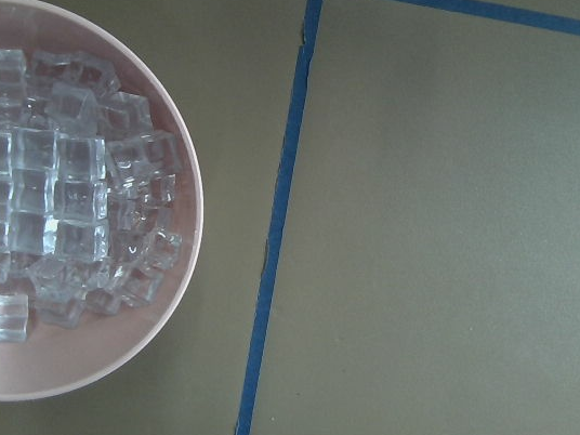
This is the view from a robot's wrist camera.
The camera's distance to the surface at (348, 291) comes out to 35.9cm.
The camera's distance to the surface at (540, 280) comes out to 36.8cm.
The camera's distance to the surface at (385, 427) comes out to 37.6cm.
